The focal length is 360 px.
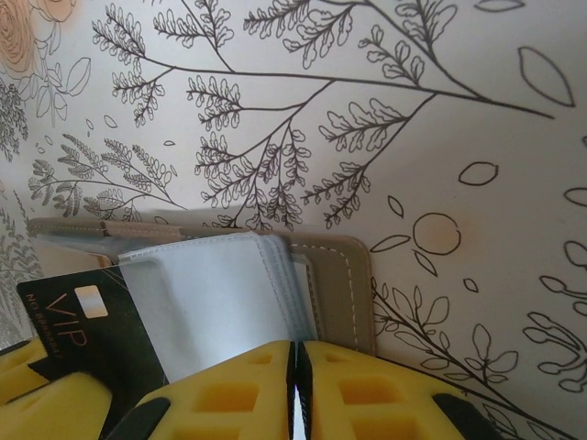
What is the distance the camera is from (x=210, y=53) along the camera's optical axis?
3.44 inches

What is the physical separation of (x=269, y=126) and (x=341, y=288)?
0.04m

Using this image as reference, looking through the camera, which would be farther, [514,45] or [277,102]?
[277,102]

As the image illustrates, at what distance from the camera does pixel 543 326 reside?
0.06 m

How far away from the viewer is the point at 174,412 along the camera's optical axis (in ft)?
0.19

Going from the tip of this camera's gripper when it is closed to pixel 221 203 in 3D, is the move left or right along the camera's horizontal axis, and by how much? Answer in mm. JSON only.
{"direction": "left", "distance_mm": 22}

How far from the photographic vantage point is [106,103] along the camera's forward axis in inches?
4.57

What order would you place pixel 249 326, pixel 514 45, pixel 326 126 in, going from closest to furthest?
pixel 514 45
pixel 326 126
pixel 249 326

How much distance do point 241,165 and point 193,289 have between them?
3.8 centimetres

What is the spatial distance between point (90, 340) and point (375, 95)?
0.377ft

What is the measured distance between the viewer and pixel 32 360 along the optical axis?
0.12m

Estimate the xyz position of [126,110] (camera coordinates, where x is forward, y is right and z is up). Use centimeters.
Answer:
(11.2, -5.4, 3.4)

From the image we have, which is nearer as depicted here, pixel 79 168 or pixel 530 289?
pixel 530 289

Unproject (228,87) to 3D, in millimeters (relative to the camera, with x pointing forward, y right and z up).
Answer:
(87, -16, 32)

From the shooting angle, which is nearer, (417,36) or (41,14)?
(417,36)

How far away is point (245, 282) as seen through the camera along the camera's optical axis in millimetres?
93

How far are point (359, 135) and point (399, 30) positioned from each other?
20 millimetres

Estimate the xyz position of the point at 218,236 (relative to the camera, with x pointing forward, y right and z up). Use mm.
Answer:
(97, -21, -4)

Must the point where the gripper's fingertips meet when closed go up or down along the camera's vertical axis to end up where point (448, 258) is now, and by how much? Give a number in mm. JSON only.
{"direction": "up", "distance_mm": 28}

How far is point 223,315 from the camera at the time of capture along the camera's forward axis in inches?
3.93

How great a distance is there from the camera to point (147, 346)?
11.4cm

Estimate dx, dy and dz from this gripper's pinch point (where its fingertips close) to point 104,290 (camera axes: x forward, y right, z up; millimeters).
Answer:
(16, -60, 14)

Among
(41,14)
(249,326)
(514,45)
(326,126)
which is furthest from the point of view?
(41,14)

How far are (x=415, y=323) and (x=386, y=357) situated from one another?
0.01m

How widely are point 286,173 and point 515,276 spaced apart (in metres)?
0.05

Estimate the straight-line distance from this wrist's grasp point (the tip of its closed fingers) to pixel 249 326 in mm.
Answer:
16

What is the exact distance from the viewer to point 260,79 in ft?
0.27
